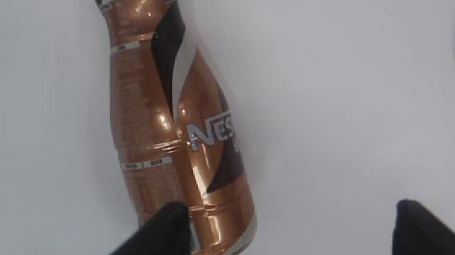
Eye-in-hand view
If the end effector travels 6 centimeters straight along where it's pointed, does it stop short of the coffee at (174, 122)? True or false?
true
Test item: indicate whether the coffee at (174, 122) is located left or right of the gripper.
left
